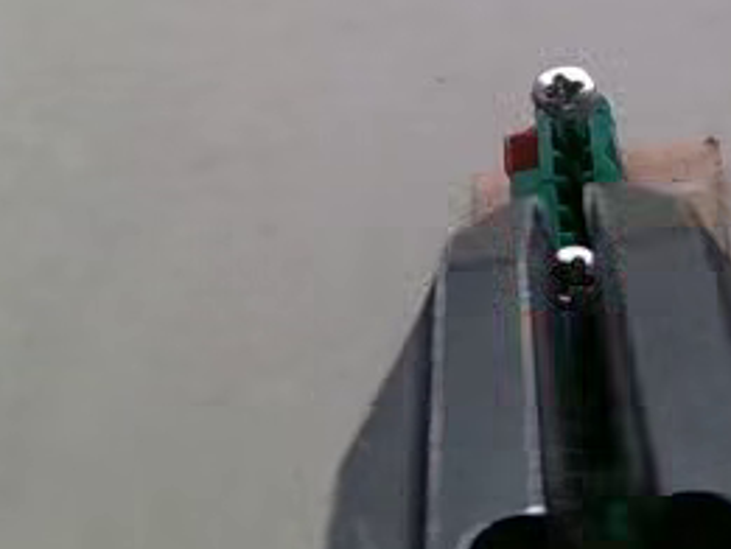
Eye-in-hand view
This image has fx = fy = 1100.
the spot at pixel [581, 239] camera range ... 0.103 m
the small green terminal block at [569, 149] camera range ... 0.105 m
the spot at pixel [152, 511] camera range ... 0.119 m
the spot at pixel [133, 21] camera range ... 0.150 m
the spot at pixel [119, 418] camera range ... 0.125 m
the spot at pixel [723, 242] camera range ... 0.113 m
